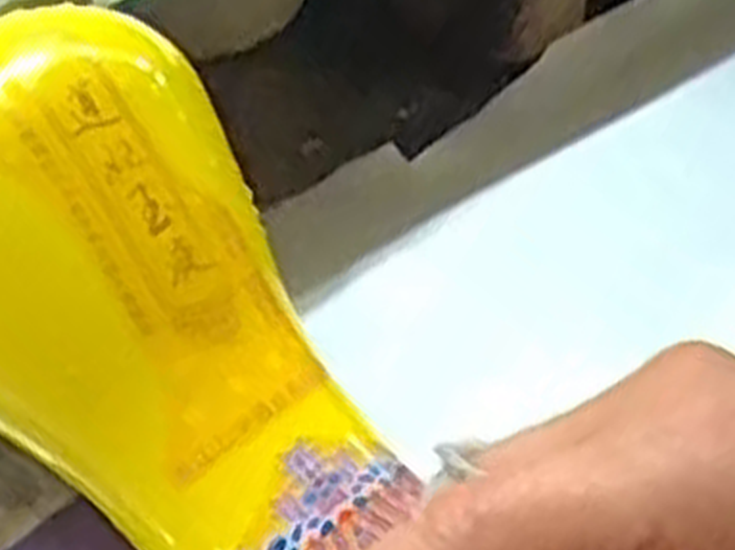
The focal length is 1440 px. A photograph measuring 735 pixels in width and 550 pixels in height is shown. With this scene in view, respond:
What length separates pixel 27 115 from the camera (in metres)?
0.32

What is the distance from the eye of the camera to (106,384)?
0.33 m

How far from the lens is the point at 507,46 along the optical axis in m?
0.62

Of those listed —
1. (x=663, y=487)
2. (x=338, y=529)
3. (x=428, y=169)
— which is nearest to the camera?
(x=663, y=487)

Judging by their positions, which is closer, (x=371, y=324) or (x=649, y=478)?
(x=649, y=478)

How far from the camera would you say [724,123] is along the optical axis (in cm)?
63.5

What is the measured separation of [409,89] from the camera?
24.25 inches

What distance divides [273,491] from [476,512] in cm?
8.8

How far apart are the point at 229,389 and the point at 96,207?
2.01 inches

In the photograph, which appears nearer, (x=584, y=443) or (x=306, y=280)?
(x=584, y=443)

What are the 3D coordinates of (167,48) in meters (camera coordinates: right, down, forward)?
(-0.050, -0.057, 0.363)

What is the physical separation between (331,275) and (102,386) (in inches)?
11.03

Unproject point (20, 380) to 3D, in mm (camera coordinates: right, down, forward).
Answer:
(-83, 25, 341)

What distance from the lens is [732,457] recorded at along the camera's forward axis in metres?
0.24

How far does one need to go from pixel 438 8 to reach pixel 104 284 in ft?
1.05

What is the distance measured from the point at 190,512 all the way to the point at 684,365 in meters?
0.13

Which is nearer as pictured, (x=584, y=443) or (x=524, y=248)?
(x=584, y=443)

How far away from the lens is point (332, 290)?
2.001 feet

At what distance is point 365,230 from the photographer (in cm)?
60.2

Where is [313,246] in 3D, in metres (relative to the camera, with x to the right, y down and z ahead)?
(-0.023, -0.012, 0.606)

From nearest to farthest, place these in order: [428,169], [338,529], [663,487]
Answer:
[663,487]
[338,529]
[428,169]

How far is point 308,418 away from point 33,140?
90 mm

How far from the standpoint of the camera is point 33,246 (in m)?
0.33
